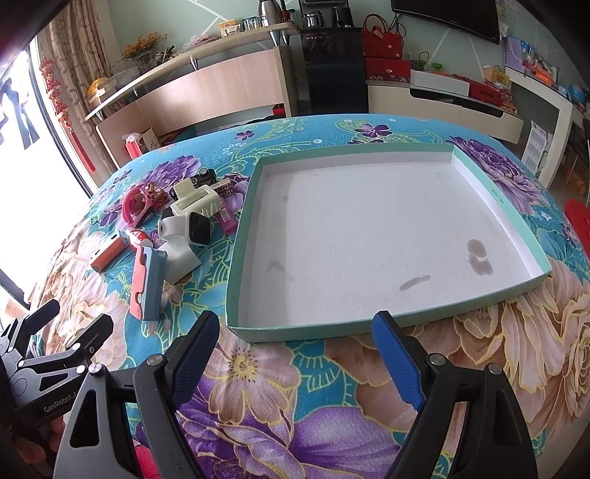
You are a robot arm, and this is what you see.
1. What's the depth to the point at (406, 162)?
[A] 27.3 cm [B] 40.2 cm [C] 87.2 cm [D] 59.2 cm
A
2. Pick the farther one: the point at (184, 107) or the point at (182, 420).
[A] the point at (182, 420) [B] the point at (184, 107)
B
3. What's the depth to the point at (465, 153)?
[A] 27.4 cm [B] 50.5 cm
A
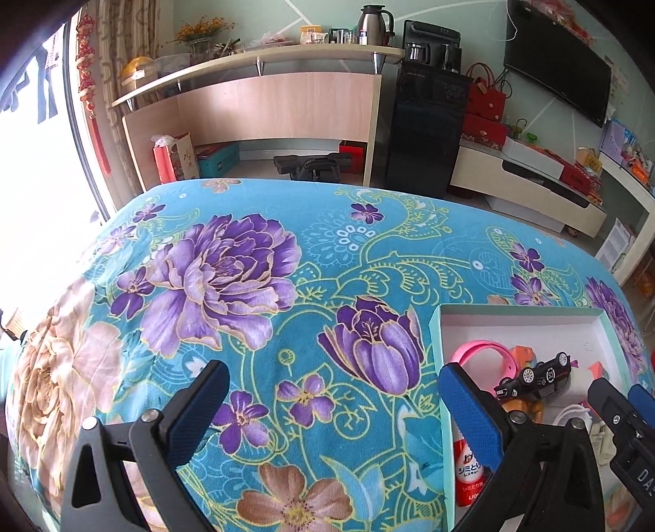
4. What's the depth to the point at (235, 277)?
[A] 49.2 cm [B] 25.1 cm
B
5. Pick the farther one: the point at (534, 330) or the point at (245, 137).
[A] the point at (245, 137) [B] the point at (534, 330)
A
6. What's the depth to the point at (237, 349)?
[A] 19.8 cm [B] 13.1 cm [C] 8.6 cm [D] 5.7 cm
A
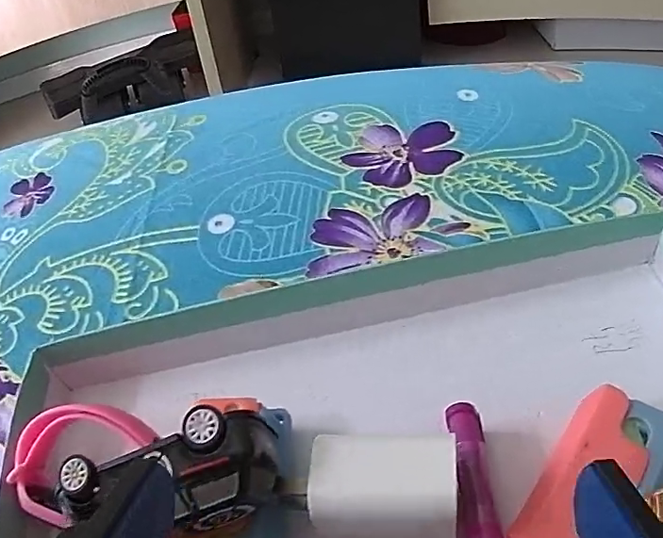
7. What's the depth to the point at (249, 40)?
[A] 85.2 cm [B] 54.2 cm [C] 34.5 cm [D] 133.9 cm
D
8. Pick the farther one: the point at (618, 531) or the point at (455, 282).
[A] the point at (618, 531) [B] the point at (455, 282)
B
9. What's the depth to the point at (409, 179)?
[A] 14.2 cm [B] 30.8 cm
B
